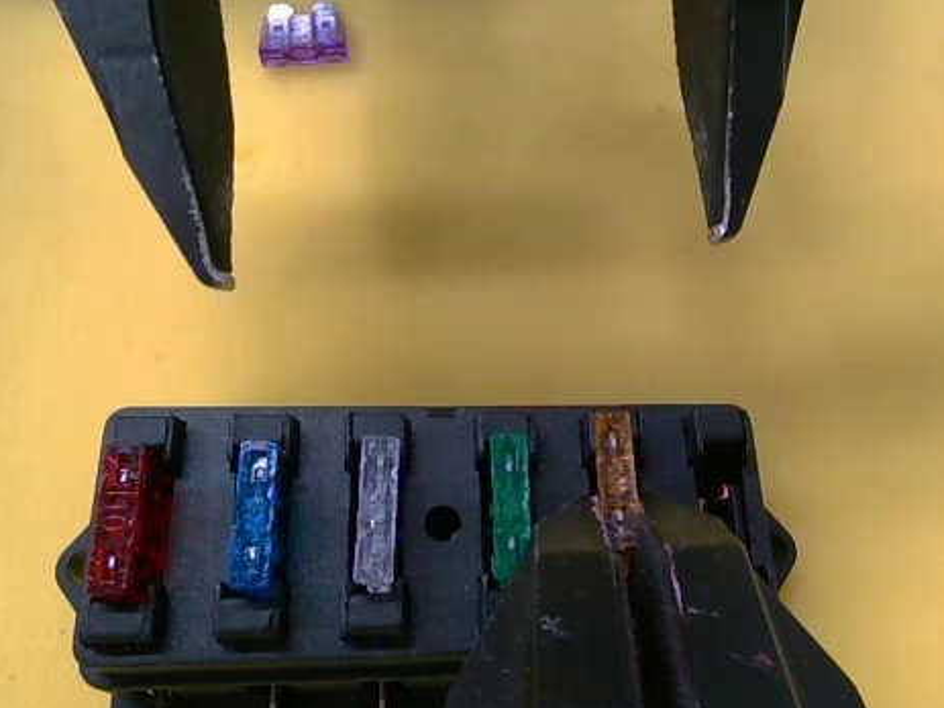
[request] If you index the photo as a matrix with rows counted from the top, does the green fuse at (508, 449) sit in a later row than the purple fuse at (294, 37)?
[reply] yes
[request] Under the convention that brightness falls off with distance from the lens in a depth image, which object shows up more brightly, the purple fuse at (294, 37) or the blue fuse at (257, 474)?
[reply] the blue fuse
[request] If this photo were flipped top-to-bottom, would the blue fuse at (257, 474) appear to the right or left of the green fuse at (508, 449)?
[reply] left
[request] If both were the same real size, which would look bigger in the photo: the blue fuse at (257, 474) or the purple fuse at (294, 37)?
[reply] the blue fuse
